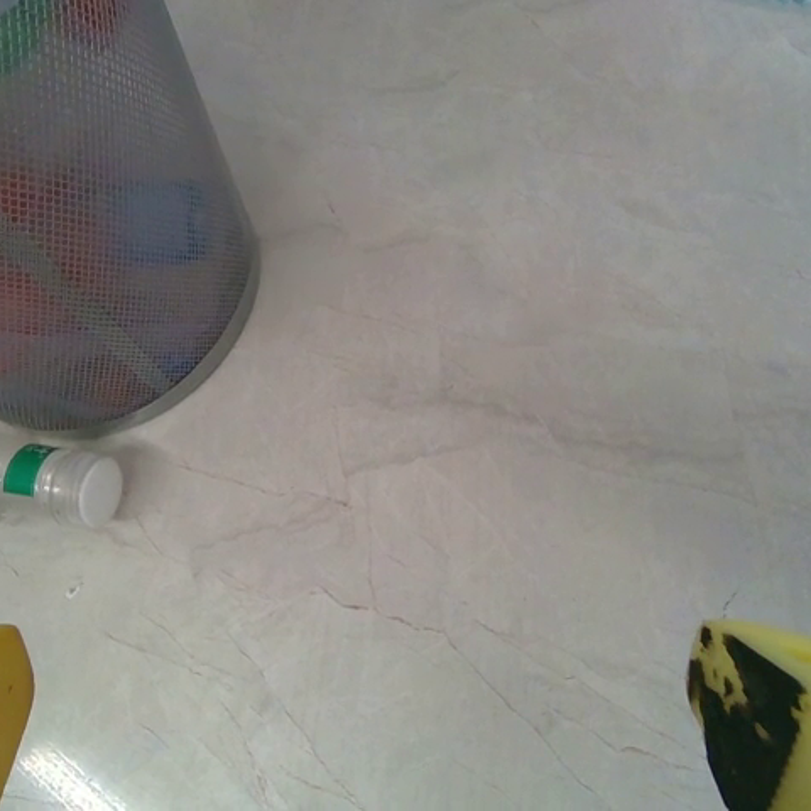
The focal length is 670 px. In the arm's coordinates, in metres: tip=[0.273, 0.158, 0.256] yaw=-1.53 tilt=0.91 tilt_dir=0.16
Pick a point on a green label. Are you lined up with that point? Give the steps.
Green label: pixel (26, 463)
Spot straight below the gripper: (433, 702)
Offset right in the image ≈ -0.205 m
Offset up in the image ≈ 0.114 m
Image right, in the arm's axes = (cos(yaw), sin(yaw)) = (cos(-1.53), sin(-1.53)) = (0.041, -0.999)
Image up, in the arm's axes = (-sin(yaw), cos(yaw)) = (0.999, 0.041)
Move = offset right * image right + offset up * image up = -0.205 * (0.041, -0.999) + 0.114 * (0.999, 0.041) = (0.105, 0.209) m
Target = tip + move = (0.273, 0.158) + (0.105, 0.209) = (0.378, 0.367) m
Distance to move = sqrt(0.105^2 + 0.209^2) = 0.234 m
Lined up (within 0.02 m)? 0.234 >= 0.02, so no
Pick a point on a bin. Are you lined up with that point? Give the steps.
Bin: pixel (56, 274)
Spot straight below the gripper: (433, 702)
Offset right in the image ≈ -0.145 m
Offset up in the image ≈ 0.165 m
Image right, in the arm's axes = (cos(yaw), sin(yaw)) = (cos(-1.53), sin(-1.53)) = (0.041, -0.999)
Image up, in the arm's axes = (-sin(yaw), cos(yaw)) = (0.999, 0.041)
Move = offset right * image right + offset up * image up = -0.145 * (0.041, -0.999) + 0.165 * (0.999, 0.041) = (0.159, 0.152) m
Target = tip + move = (0.273, 0.158) + (0.159, 0.152) = (0.432, 0.310) m
Distance to move = sqrt(0.159^2 + 0.152^2) = 0.220 m
Lined up (within 0.02 m)? 0.220 >= 0.02, so no
